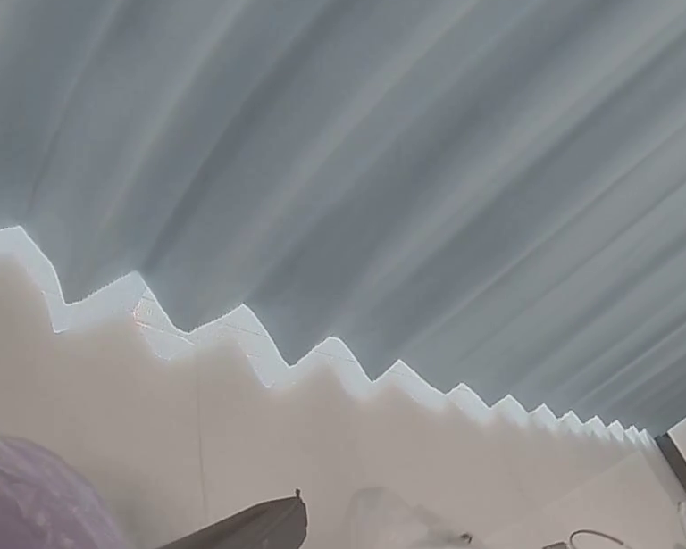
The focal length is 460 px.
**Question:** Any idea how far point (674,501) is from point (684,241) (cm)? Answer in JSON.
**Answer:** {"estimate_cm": 153}

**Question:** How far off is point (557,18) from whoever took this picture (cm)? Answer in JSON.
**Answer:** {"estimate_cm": 52}

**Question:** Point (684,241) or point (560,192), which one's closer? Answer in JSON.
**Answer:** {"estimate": "point (560,192)"}

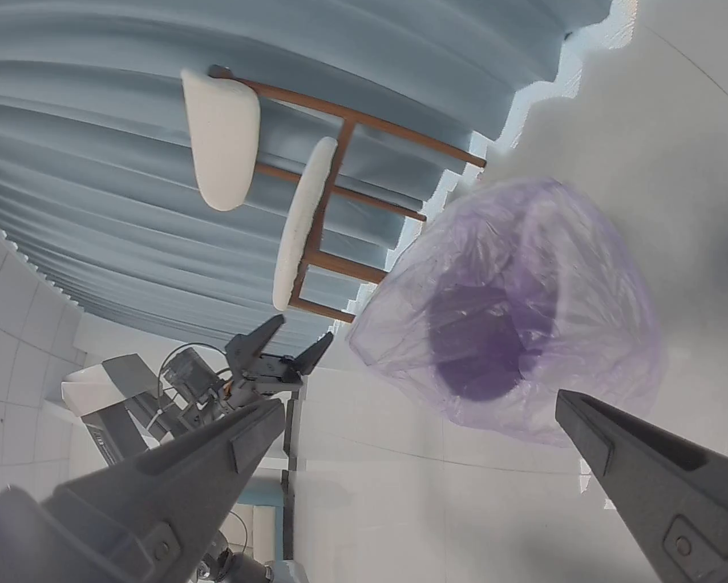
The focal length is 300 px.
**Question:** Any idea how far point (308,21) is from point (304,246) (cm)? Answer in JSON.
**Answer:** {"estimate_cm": 46}

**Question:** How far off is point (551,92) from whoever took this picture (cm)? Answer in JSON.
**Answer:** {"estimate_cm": 48}

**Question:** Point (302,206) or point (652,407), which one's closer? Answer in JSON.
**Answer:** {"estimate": "point (652,407)"}

